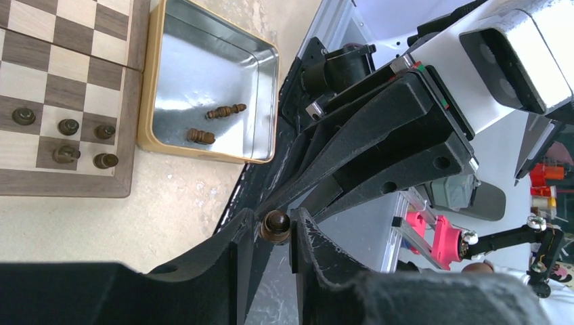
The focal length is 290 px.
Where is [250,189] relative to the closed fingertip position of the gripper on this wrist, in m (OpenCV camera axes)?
(-0.057, 0.014, 0.320)

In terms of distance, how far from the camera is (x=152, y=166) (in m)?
0.363

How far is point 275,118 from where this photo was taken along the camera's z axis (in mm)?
441

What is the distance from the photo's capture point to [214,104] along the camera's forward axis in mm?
425

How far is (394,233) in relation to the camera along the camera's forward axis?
0.816 meters

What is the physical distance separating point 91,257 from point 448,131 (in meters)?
0.361

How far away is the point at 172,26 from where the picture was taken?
1.250 feet

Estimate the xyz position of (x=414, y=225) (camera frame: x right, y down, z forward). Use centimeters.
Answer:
(37.7, 18.3, 88.7)

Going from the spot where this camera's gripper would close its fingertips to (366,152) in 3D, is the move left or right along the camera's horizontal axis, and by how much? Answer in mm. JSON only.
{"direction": "right", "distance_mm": 55}

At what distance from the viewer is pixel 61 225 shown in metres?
0.295

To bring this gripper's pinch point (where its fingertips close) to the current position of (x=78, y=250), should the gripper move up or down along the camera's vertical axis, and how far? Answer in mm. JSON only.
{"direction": "down", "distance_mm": 66}

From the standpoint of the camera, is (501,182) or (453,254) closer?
(453,254)

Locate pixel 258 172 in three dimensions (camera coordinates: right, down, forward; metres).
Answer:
(-0.053, 0.012, 0.481)

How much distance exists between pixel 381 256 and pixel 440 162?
675mm

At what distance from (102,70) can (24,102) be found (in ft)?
0.243

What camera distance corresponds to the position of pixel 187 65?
395 mm

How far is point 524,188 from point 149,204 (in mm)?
2699

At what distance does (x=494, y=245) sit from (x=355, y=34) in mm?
769

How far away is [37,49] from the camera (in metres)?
0.266

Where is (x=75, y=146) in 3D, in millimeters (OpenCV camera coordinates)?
(-214, -19, 286)

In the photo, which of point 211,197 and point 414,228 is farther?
point 414,228

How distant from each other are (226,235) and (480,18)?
0.462 feet

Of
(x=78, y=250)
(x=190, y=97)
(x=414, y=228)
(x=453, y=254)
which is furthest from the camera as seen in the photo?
(x=453, y=254)

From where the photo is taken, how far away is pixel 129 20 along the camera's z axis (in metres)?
0.324

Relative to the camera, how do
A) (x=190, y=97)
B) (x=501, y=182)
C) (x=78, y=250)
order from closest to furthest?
(x=78, y=250), (x=190, y=97), (x=501, y=182)

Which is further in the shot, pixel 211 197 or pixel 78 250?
pixel 211 197

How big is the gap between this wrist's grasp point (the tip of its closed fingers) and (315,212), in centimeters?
4.1
